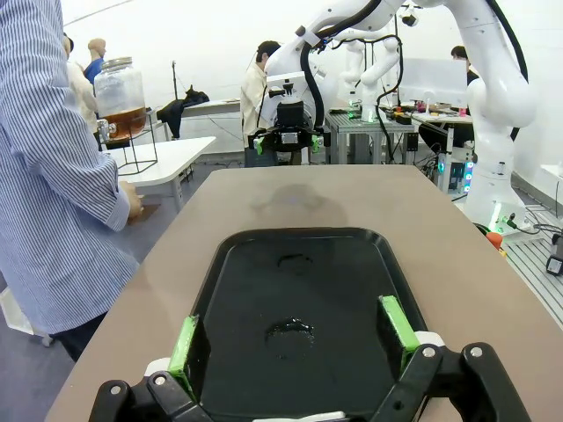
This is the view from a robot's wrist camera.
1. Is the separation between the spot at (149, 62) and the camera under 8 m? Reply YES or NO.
YES
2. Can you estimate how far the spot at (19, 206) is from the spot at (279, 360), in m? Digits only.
0.416
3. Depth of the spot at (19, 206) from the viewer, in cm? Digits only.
33.8
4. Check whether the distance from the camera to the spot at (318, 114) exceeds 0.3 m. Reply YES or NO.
YES
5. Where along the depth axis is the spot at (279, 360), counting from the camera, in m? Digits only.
0.306
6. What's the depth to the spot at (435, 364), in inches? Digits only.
3.2
